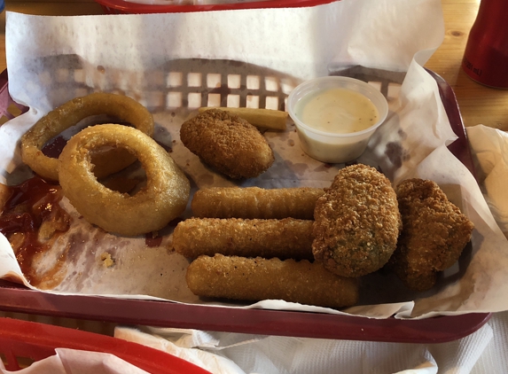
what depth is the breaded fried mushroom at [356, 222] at Approximately 341 millimeters
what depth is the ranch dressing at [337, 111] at Approximately 434 millimeters
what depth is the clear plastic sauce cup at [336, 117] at Approximately 431 millimeters
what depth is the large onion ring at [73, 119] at Approximately 442 millimeters
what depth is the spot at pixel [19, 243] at Approximately 393 millimeters
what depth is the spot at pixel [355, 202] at Approximately 349 millimeters
